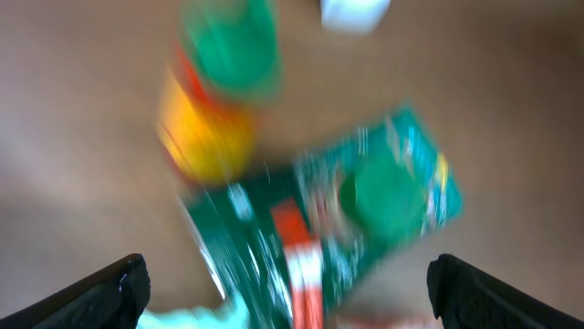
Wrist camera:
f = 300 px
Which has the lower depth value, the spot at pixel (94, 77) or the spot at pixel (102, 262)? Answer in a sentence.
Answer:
The closer one is the spot at pixel (102, 262).
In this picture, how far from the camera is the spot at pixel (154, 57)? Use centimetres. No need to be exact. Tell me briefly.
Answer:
Estimated at 27 cm.
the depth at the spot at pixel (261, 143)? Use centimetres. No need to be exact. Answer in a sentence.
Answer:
The camera is 28 cm from the spot at pixel (261, 143).
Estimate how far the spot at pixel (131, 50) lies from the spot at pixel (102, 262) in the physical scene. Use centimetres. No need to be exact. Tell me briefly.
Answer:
Roughly 18 cm.
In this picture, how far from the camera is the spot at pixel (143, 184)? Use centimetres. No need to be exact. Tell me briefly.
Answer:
Maybe 23 cm.
